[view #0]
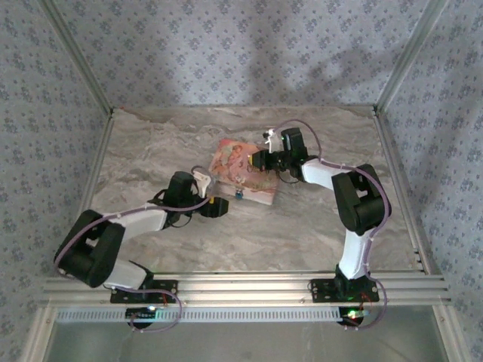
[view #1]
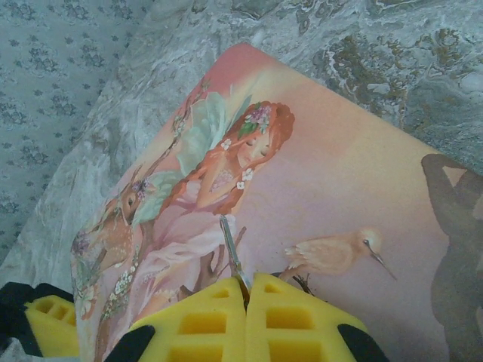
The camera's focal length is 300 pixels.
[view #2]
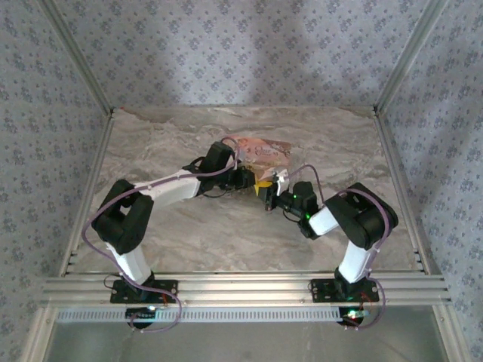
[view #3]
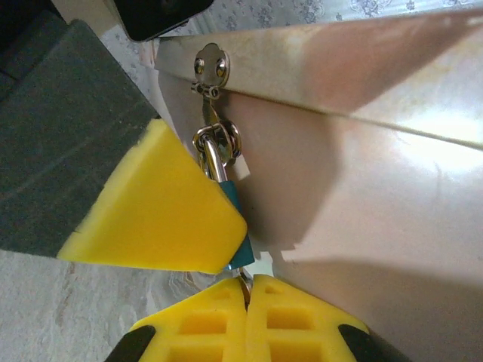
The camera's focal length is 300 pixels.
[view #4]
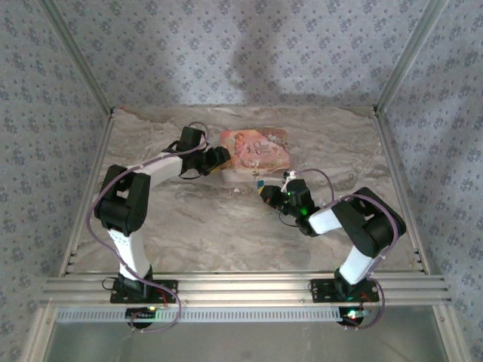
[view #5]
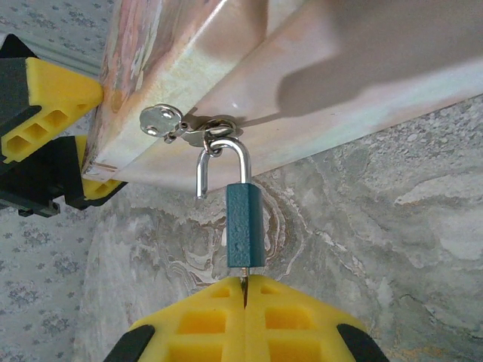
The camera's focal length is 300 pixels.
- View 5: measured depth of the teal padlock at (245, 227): 3.4 inches.
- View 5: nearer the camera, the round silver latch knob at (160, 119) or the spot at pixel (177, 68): The spot at pixel (177, 68).
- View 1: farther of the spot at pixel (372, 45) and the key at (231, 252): The spot at pixel (372, 45).
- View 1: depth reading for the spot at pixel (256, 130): 5.0 inches.
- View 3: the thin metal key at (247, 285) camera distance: 3.3 inches.
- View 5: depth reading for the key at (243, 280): 3.4 inches.
